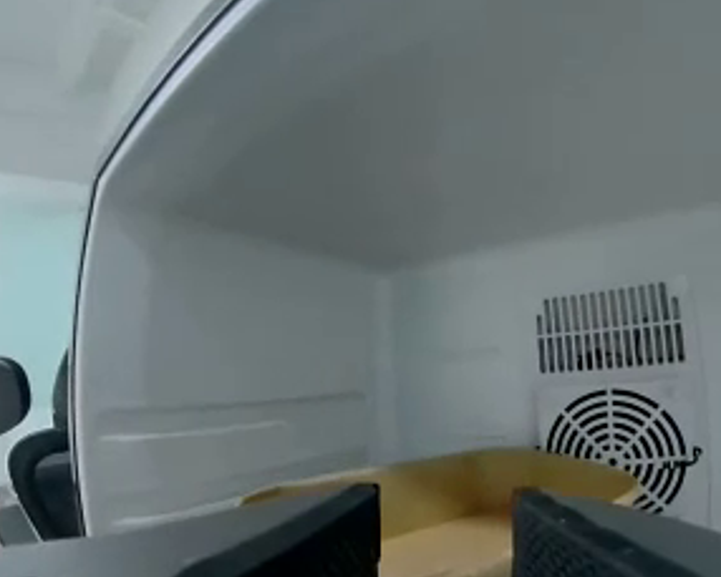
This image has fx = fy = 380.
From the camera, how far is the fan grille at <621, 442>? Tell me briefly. 17.4 centimeters.
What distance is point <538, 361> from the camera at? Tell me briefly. Roughly 21.9 centimeters.
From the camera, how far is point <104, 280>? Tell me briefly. 17.4 centimeters or so.
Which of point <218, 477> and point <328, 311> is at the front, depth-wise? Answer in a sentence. The nearer one is point <218, 477>.
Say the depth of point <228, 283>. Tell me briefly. 21.9 centimeters, roughly.
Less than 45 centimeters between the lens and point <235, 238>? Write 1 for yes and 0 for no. 1
